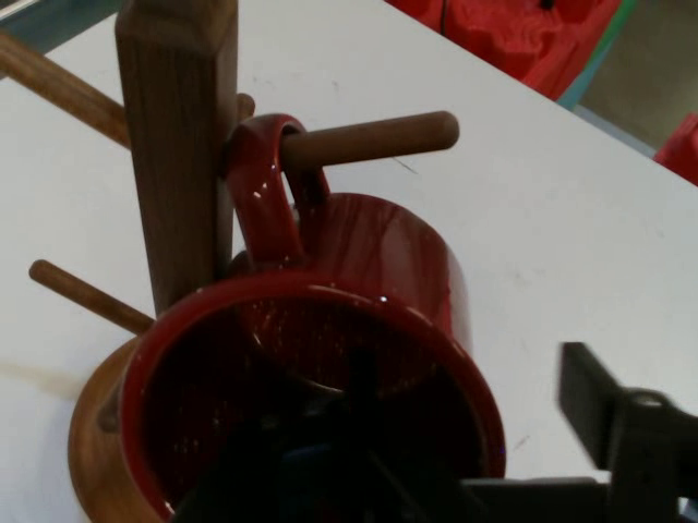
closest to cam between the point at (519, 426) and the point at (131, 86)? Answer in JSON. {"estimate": "point at (131, 86)"}
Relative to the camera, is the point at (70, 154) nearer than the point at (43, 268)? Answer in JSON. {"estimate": false}
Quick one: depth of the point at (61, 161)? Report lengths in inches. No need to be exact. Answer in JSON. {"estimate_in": 20}
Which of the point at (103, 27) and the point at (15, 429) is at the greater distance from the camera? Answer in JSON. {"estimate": "point at (103, 27)"}
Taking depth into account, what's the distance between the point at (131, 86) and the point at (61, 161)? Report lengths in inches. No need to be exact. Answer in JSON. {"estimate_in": 16}
